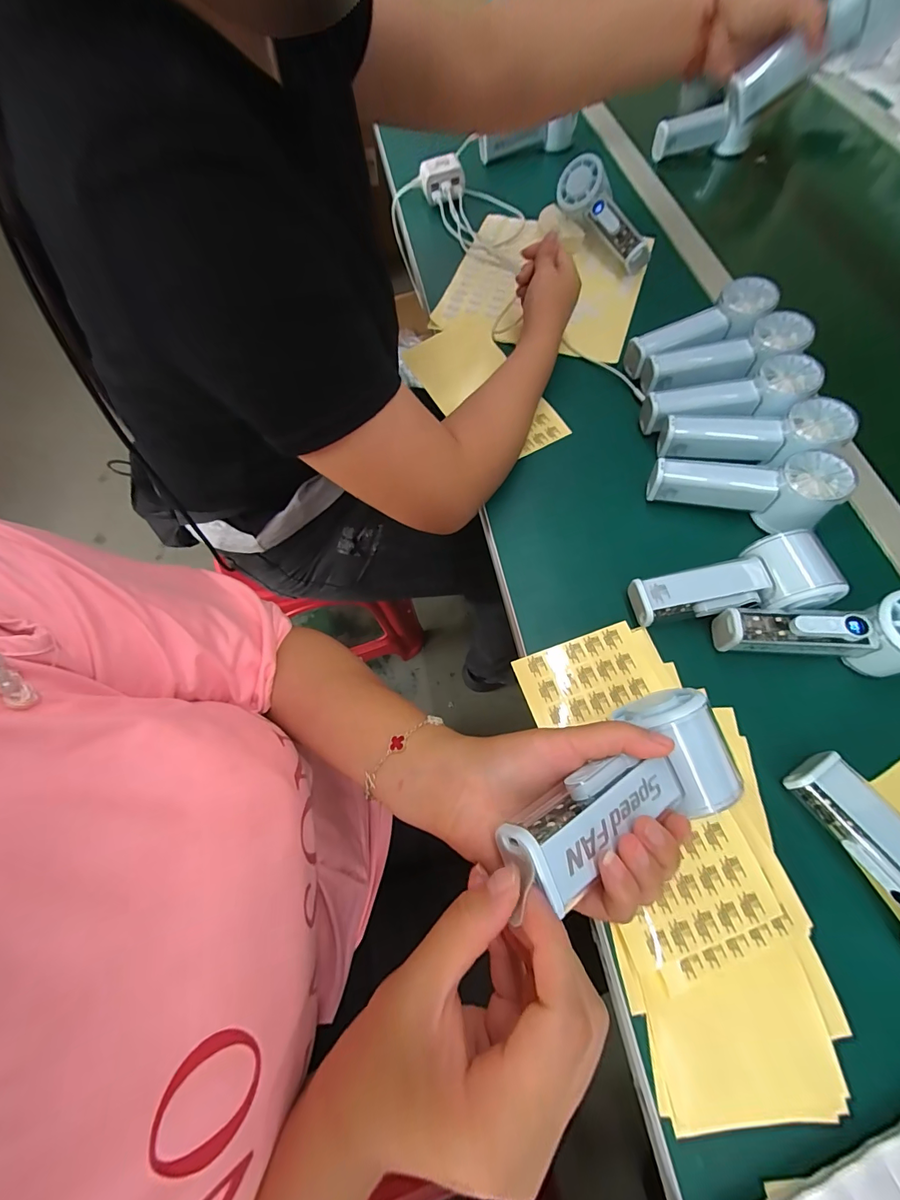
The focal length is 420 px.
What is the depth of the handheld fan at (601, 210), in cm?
53.2
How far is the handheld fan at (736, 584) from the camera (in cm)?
34.7
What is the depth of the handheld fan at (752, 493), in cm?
38.0
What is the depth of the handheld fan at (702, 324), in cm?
45.5
